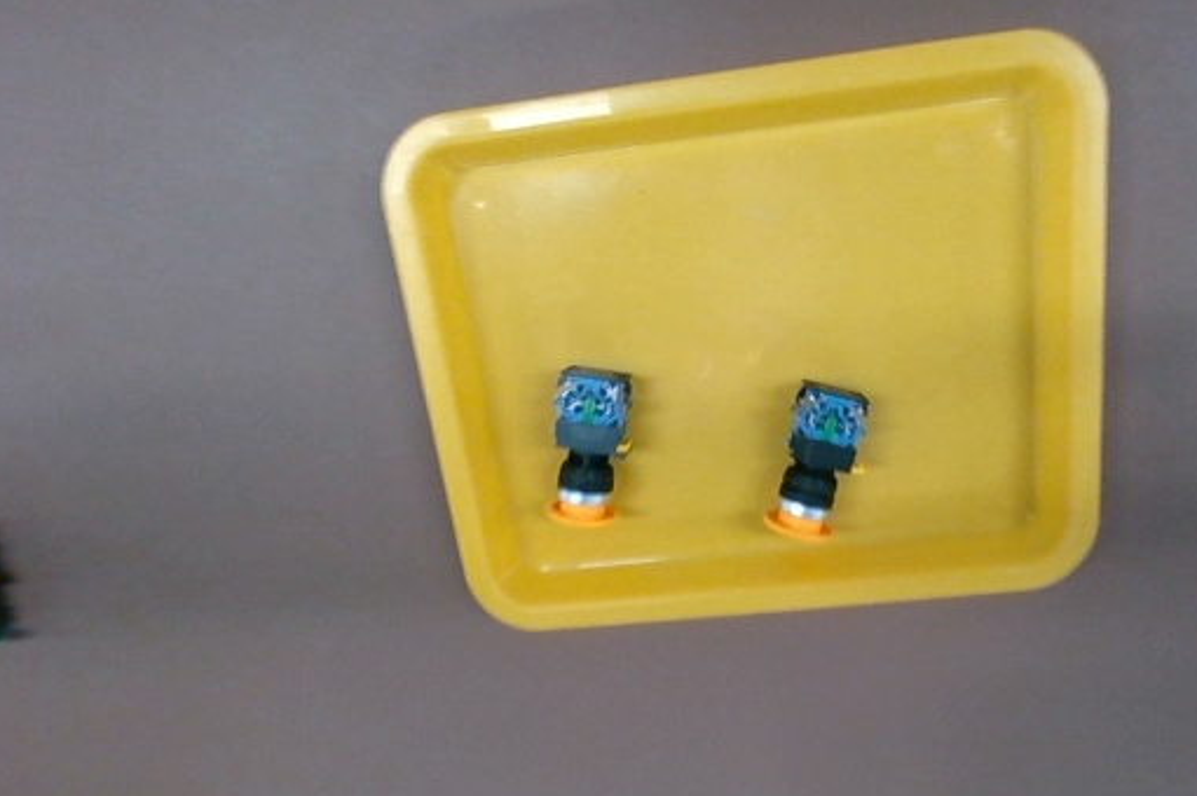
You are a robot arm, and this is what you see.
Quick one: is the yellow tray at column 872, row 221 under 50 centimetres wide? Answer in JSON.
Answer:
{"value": true}
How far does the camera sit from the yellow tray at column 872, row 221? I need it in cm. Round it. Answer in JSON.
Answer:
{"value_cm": 45}
